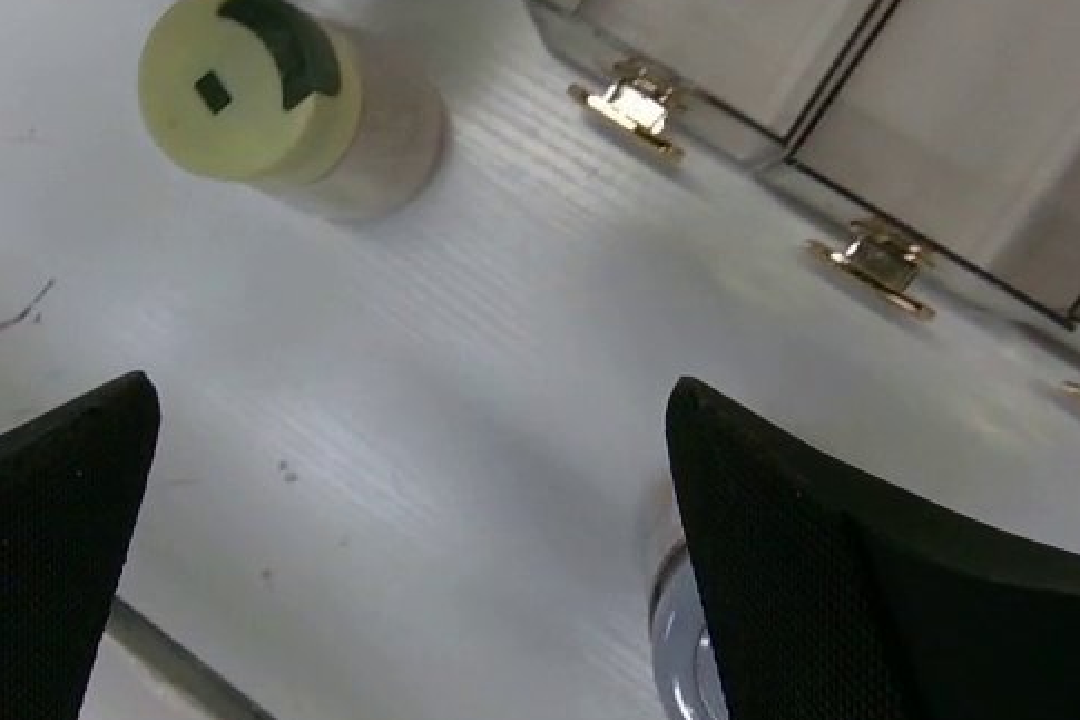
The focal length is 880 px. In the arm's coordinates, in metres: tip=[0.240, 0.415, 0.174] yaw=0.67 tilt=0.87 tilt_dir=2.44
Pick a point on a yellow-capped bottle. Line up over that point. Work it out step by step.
Yellow-capped bottle: pixel (239, 81)
Going straight down, the gripper lands at: (531, 328)
Offset right in the image ≈ -0.054 m
Offset up in the image ≈ 0.064 m
Image right, in the arm's axes = (cos(yaw), sin(yaw)) = (cos(0.67), sin(0.67)) = (0.784, 0.621)
Image up, in the arm's axes = (-sin(yaw), cos(yaw)) = (-0.621, 0.784)
Move = offset right × image right + offset up × image up = -0.054 × (0.784, 0.621) + 0.064 × (-0.621, 0.784) = (-0.082, 0.017) m
New position = tip + move = (0.240, 0.415) + (-0.082, 0.017) = (0.158, 0.432) m
Length of the move = √((-0.082)² + 0.017²) = 0.084 m
Lined up to begin with (within 0.02 m)? 0.084 ≥ 0.02, so no
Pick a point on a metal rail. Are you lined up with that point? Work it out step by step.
Metal rail: pixel (223, 714)
Going straight down, the gripper lands at: (531, 328)
Offset right in the image ≈ -0.116 m
Offset up in the image ≈ -0.150 m
Image right, in the arm's axes = (cos(yaw), sin(yaw)) = (cos(0.67), sin(0.67)) = (0.784, 0.621)
Image up, in the arm's axes = (-sin(yaw), cos(yaw)) = (-0.621, 0.784)
Move = offset right × image right + offset up × image up = -0.116 × (0.784, 0.621) + (-0.150) × (-0.621, 0.784) = (0.002, -0.190) m
New position = tip + move = (0.240, 0.415) + (0.002, -0.190) = (0.242, 0.225) m
Length of the move = √(0.002² + (-0.190)²) = 0.190 m
Lined up (within 0.02 m)? 0.190 ≥ 0.02, so no
